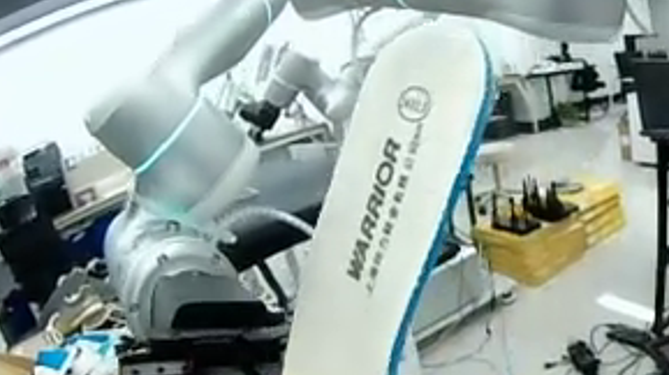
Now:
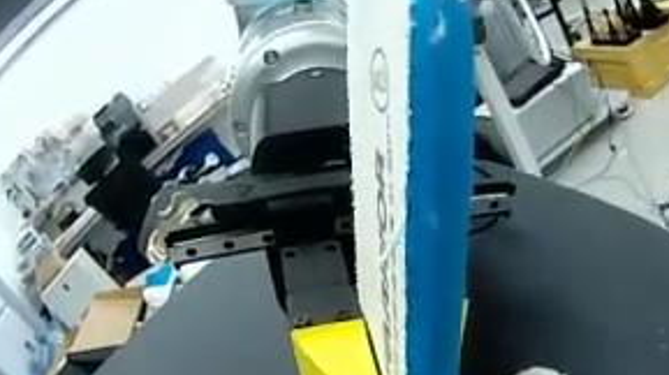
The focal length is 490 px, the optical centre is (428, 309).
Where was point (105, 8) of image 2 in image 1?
[70, 50]
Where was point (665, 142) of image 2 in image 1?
[539, 333]
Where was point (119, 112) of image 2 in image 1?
[47, 162]
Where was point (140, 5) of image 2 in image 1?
[100, 61]
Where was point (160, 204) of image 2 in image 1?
[68, 289]
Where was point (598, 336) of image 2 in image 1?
out of view
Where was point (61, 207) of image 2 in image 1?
out of view
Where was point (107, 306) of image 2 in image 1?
out of view
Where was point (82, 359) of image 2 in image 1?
out of view
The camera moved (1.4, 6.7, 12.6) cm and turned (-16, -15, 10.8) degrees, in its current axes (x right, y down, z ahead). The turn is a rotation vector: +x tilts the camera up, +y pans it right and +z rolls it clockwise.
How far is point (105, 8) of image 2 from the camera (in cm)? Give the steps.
Match in image 1: (70, 50)
Lens distortion: too large to triangulate
Depth ~ 302.0 cm
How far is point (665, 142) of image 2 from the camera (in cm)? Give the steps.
Match in image 1: (539, 333)
Lens distortion: too large to triangulate
Depth ~ 155.4 cm
